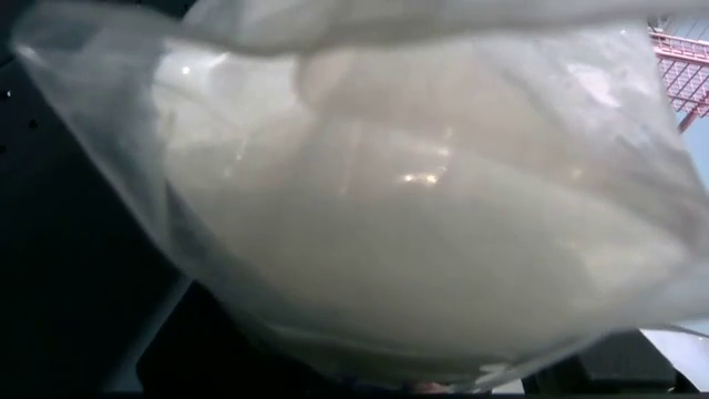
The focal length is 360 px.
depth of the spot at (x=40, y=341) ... 0.189 m.
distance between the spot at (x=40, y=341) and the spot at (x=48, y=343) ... 0.004 m.
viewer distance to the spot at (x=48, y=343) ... 0.189 m.
